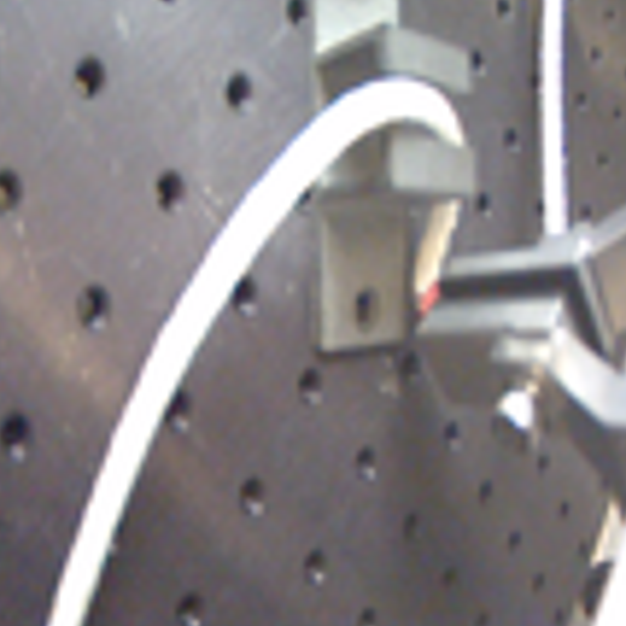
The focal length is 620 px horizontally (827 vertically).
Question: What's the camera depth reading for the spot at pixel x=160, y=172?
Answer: 12.5 centimeters

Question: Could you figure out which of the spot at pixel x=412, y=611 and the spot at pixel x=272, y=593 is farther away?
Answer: the spot at pixel x=412, y=611

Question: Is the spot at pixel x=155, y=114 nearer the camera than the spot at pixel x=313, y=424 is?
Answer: yes

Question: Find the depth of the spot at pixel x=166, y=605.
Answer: 12.6 centimeters

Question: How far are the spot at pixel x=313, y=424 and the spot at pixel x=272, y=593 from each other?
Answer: 3.3 centimeters

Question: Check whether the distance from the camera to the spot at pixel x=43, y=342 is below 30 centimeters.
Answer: yes

